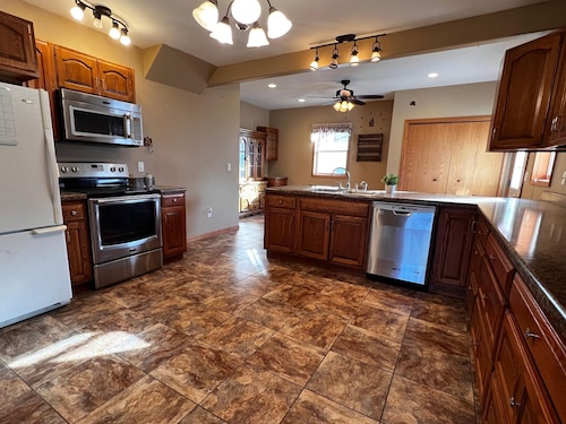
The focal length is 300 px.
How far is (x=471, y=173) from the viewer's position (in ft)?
17.8

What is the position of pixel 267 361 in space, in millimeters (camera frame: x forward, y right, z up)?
(1798, -97, -921)

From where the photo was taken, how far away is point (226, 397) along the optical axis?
4.91ft

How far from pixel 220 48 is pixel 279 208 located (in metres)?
1.98

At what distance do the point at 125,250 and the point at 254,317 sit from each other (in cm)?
152

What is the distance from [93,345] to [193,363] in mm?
720

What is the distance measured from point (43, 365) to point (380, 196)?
3.00 metres

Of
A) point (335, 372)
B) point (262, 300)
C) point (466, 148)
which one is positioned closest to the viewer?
point (335, 372)

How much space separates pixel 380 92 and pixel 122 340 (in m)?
5.75

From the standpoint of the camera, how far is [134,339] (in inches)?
77.3

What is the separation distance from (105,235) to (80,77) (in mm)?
1531

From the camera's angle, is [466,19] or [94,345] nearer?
[94,345]

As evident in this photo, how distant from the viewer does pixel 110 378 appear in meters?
1.59

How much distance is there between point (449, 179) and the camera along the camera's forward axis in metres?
5.58

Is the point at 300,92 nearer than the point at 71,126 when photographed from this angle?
No

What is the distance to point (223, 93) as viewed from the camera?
4.80 metres

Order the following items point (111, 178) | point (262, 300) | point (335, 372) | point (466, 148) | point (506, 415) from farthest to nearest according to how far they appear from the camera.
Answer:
point (466, 148), point (111, 178), point (262, 300), point (335, 372), point (506, 415)

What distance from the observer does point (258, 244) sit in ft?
14.7

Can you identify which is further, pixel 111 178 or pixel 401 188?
pixel 401 188

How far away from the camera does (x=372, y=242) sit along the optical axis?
3.11 metres

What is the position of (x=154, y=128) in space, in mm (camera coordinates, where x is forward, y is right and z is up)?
(3795, -1636, 1051)

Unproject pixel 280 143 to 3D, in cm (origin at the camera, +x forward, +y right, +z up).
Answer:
(784, -9, 175)

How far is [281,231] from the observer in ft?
12.1
